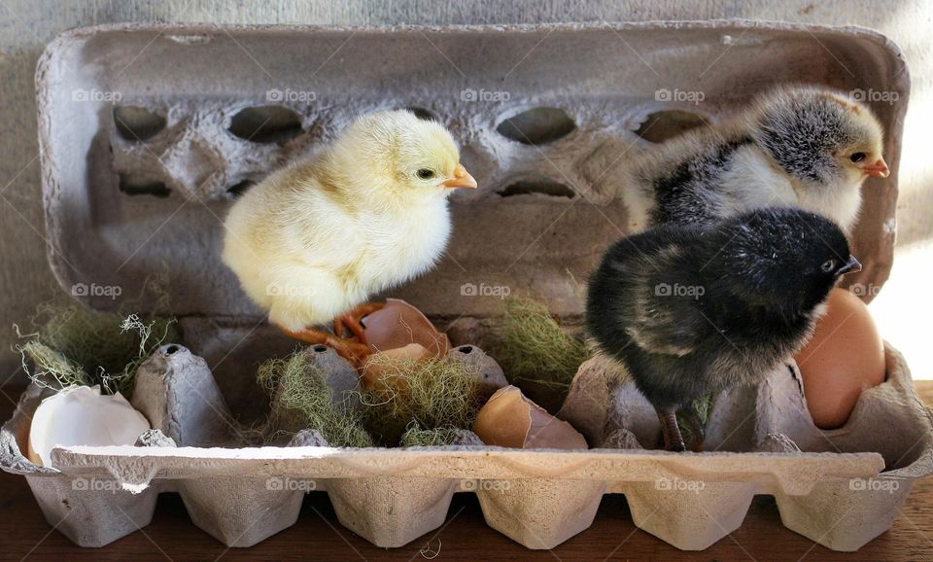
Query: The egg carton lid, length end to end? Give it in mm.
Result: Along its longest axis, the egg carton lid measures 304 millimeters.
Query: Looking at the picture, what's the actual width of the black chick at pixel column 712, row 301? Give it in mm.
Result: The black chick at pixel column 712, row 301 measures 51 millimeters across.
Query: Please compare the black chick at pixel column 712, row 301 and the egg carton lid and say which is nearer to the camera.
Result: Looking at the black chick at pixel column 712, row 301 and the egg carton lid, what sits nearer the lens is the black chick.
